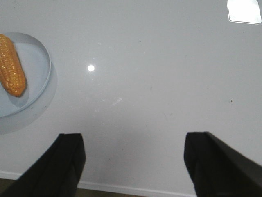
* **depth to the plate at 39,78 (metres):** 0.397
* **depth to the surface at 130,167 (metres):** 0.328
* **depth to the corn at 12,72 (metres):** 0.362
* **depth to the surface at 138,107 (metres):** 0.371
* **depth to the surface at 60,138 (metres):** 0.105
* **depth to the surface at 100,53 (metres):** 0.421
